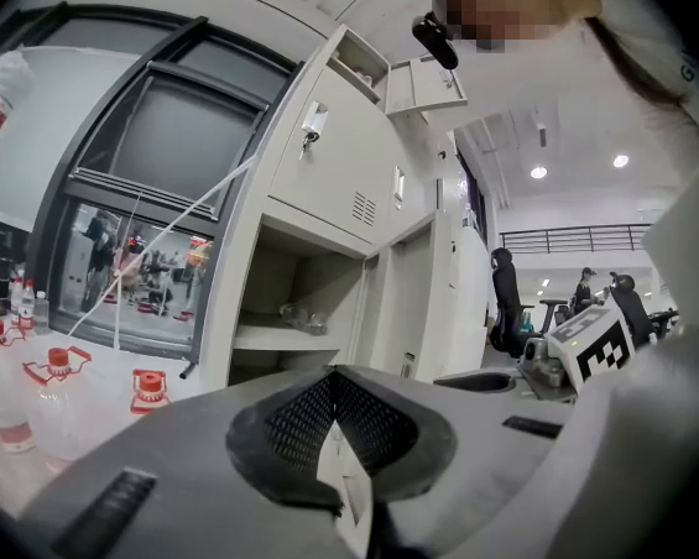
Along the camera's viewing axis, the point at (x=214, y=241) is 75 cm out.
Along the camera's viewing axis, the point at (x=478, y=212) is 450 cm out.
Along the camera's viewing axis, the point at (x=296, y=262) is 71 cm out.
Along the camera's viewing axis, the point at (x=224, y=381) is 23 cm out.
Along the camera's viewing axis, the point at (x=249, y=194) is 25 cm out.
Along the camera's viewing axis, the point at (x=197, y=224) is 69 cm out.
